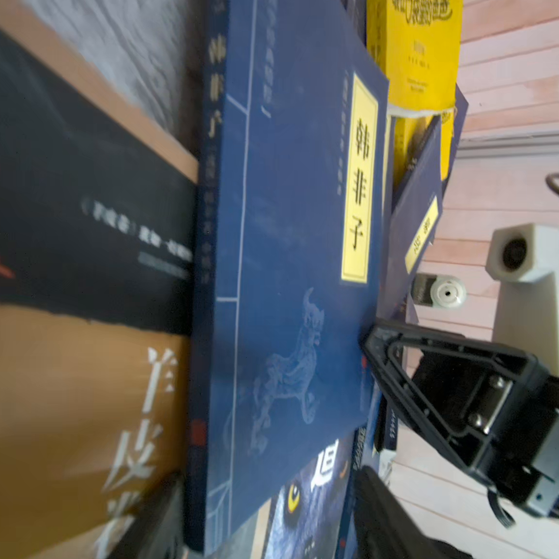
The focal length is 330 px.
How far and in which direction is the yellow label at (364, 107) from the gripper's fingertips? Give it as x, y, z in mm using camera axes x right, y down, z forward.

(48, -142, 72)

